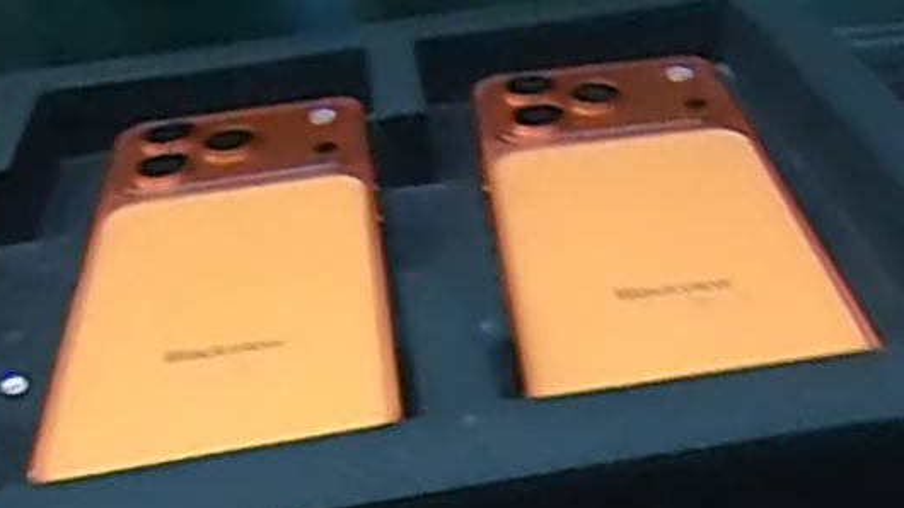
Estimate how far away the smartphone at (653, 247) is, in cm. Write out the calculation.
Opposite edges: (521, 391), (880, 337)
True span across the line of sight ≈ 9.3 cm
Apparent span = √((880 - 521)² + (391 - 337)²) = 363 px
Focal length ≈ 1150 px
Distance from the camera = focal length · true span / apparent span = 1150 · 9.3 / 363 = 29.5 cm
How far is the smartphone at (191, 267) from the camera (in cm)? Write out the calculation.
Opposite edges: (218, 112), (218, 453)
True span across the line of sight ≈ 8.6 cm
Apparent span = 453 - 112 = 341 px
Distance from the camera = focal length · true span / apparent span = 1150 · 8.6 / 341 = 29.0 cm
